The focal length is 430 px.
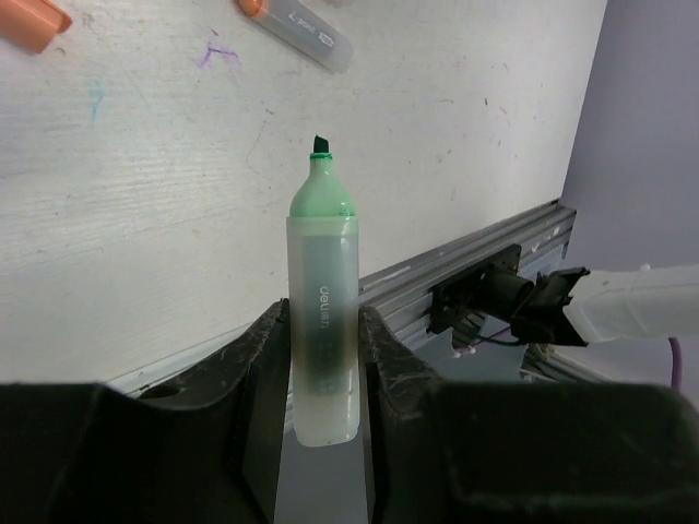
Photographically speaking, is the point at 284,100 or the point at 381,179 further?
the point at 381,179

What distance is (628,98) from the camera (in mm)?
625

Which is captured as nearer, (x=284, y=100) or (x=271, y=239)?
(x=284, y=100)

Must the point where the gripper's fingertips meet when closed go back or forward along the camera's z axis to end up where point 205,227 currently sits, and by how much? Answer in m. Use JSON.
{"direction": "forward", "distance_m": 0.132}

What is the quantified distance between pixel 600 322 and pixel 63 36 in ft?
1.589

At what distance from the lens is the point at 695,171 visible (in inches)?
23.64

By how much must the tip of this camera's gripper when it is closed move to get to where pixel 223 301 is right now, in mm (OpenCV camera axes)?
(-80, 9, 161)

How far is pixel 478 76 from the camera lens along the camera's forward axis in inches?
16.94

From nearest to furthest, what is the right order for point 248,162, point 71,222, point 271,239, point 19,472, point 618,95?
point 19,472 → point 71,222 → point 248,162 → point 271,239 → point 618,95

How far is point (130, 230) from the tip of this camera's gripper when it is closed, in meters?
0.158

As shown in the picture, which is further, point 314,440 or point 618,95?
point 618,95

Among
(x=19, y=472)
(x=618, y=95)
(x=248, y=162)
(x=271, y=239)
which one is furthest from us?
(x=618, y=95)

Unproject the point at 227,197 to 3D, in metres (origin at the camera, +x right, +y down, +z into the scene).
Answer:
(-0.075, -0.046, 0.285)

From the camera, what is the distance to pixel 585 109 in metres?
0.669

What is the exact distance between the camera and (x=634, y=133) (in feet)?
2.087

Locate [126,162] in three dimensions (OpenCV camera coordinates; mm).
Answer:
(-119, -57, 235)

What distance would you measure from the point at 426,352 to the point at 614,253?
0.410 meters

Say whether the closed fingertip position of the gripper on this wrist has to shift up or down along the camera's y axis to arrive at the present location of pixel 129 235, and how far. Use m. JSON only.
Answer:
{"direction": "up", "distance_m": 0.035}

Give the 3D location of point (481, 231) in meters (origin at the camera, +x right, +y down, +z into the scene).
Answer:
(0.177, -0.043, 0.542)

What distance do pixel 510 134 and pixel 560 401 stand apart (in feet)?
1.775

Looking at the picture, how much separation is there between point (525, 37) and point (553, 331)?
324mm

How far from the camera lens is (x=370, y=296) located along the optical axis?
436 millimetres

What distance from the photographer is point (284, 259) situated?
0.337m

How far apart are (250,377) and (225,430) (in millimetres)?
21

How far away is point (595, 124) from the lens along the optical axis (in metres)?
0.667

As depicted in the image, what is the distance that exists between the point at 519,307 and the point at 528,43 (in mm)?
299

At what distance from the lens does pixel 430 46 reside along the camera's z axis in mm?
368
